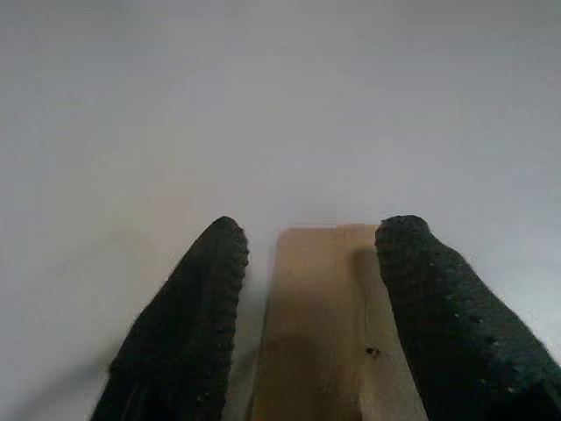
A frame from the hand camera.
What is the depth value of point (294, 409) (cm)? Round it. 9
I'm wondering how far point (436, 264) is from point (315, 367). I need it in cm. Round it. 4
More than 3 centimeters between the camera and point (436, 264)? Yes
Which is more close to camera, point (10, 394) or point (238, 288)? point (238, 288)
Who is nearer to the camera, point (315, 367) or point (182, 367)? point (182, 367)
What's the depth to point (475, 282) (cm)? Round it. 7
